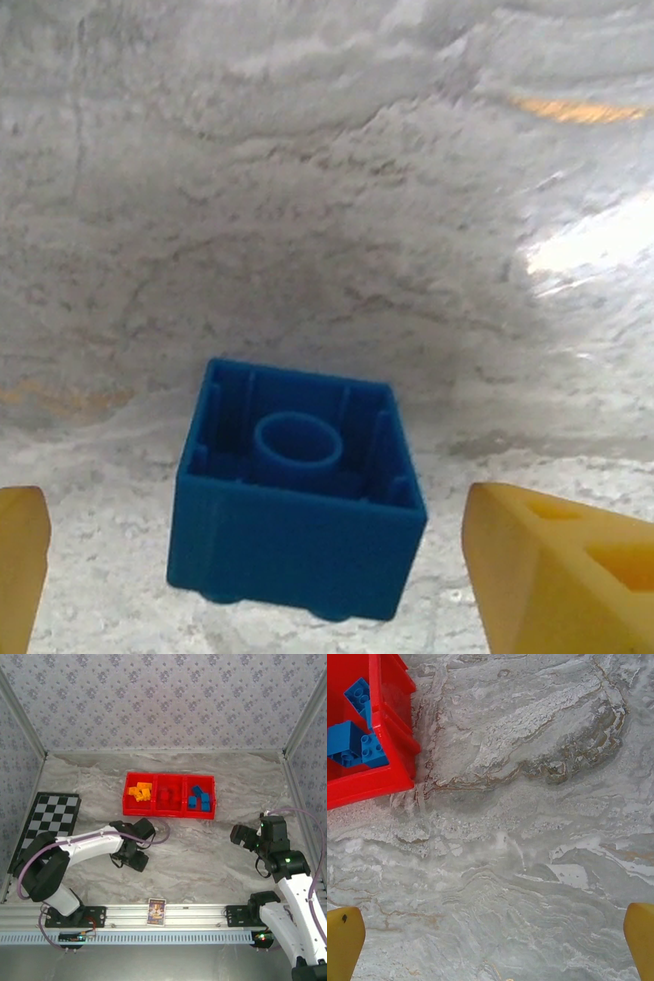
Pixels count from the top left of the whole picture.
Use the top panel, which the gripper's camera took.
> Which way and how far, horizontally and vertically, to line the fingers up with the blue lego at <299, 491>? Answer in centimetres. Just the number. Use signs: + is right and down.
0.6, -1.5
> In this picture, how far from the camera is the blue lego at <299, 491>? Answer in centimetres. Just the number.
7.8
